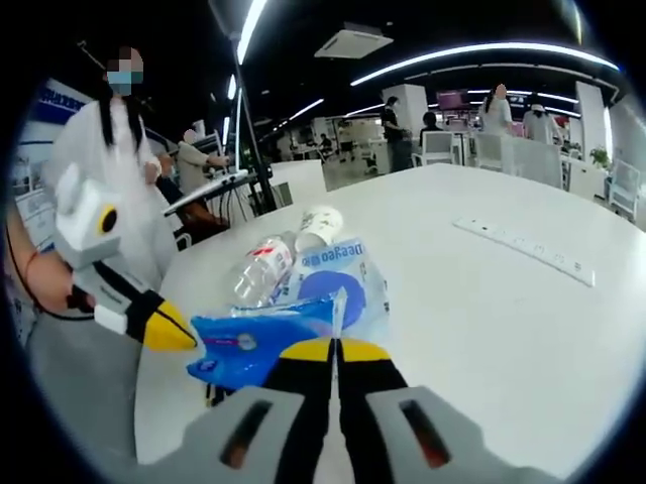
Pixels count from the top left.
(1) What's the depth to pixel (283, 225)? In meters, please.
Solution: 0.513
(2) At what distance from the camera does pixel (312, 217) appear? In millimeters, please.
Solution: 336
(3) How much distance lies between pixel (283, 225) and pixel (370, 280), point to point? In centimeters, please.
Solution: 33.3
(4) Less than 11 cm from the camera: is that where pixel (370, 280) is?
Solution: No.
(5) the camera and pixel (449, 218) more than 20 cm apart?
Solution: Yes.
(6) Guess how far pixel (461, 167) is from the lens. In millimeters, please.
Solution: 777
